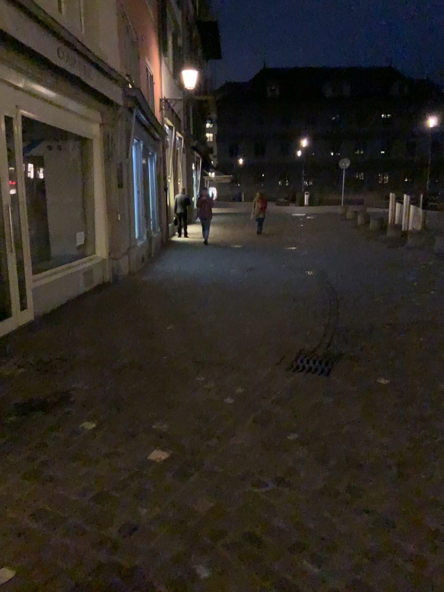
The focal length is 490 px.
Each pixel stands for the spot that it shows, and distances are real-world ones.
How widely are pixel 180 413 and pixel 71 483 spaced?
3.13 ft

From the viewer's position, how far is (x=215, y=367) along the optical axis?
4.16m

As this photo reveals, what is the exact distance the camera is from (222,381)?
3842mm

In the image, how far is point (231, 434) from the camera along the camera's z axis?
2.93 metres

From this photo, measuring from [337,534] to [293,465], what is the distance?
578 millimetres

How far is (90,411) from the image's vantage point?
127 inches

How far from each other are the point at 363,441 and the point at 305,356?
1.68m

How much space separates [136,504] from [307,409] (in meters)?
1.48

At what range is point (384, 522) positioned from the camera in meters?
2.10

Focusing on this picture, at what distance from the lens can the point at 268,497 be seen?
7.47 feet

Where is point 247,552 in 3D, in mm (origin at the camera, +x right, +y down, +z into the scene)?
(101, 1013, 1889)

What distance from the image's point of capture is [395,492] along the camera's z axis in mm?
2322

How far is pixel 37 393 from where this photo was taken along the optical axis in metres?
3.55

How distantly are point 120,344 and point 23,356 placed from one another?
87 centimetres

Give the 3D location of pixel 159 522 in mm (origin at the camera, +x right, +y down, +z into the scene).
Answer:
(-261, 990, 2086)

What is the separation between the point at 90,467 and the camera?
2537 millimetres

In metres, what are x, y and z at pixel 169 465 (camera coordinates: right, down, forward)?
(-0.27, 0.92, 2.57)
